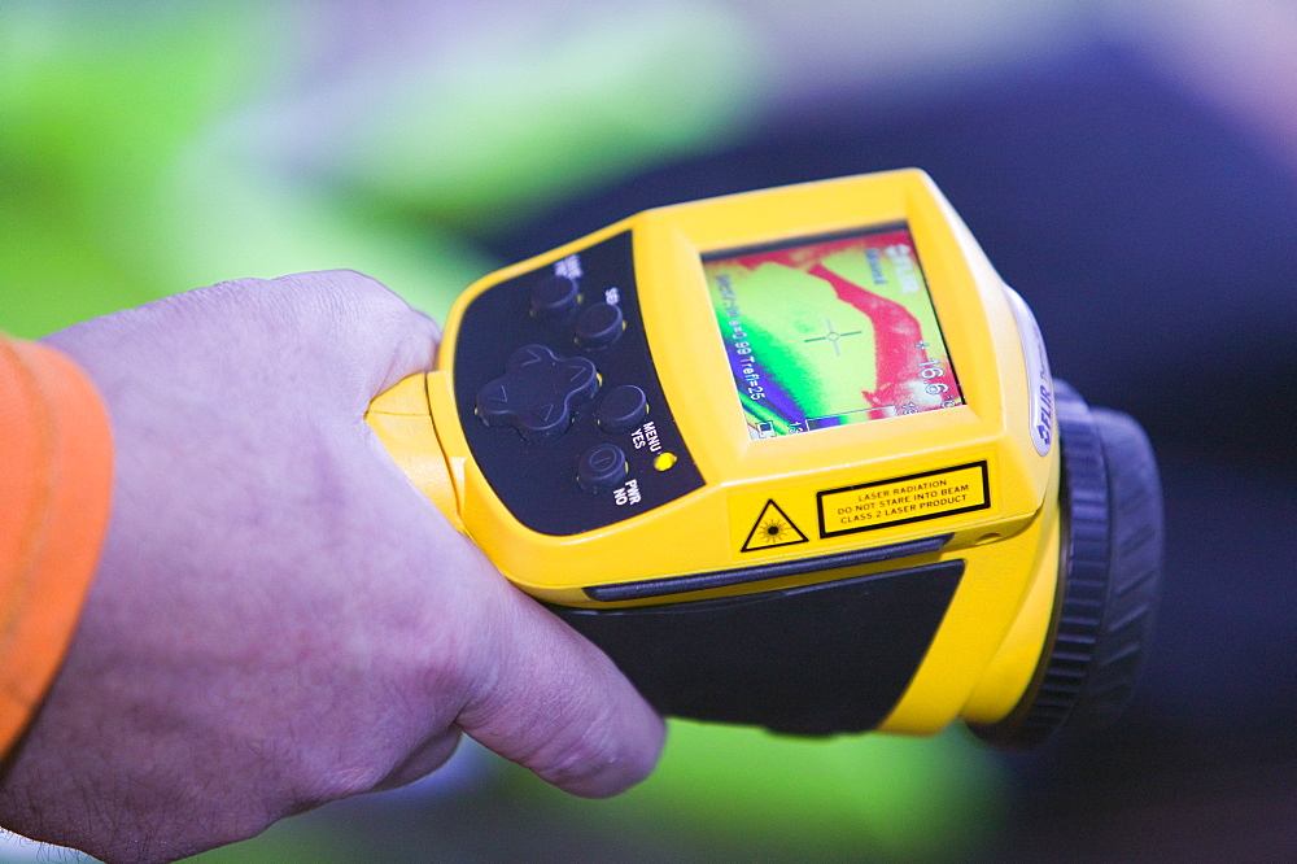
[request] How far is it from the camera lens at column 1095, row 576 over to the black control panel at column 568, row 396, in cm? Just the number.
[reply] 15.0
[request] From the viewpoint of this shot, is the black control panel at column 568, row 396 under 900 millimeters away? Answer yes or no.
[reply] yes
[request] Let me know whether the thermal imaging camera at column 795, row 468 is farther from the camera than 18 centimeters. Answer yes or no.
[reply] yes
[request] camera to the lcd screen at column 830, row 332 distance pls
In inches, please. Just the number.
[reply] 16.7
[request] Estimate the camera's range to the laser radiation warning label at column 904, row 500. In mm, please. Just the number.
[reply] 393
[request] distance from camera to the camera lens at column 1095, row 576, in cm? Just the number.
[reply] 43.0
